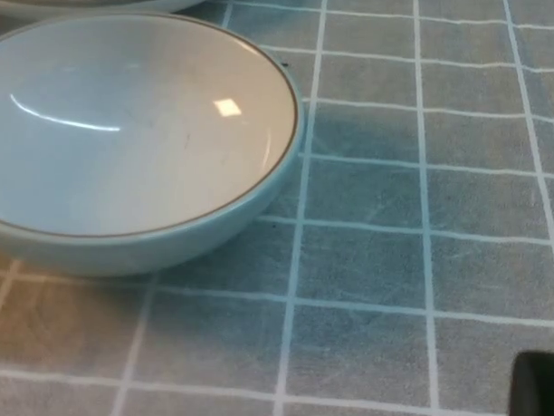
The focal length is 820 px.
camera range to pixel column 101, row 168: 30.0 cm
measured depth of pixel column 244, row 213: 25.4 cm
camera depth of pixel column 375, row 372: 25.3 cm
dist pixel column 101, row 168 to pixel column 244, row 213: 7.2 cm
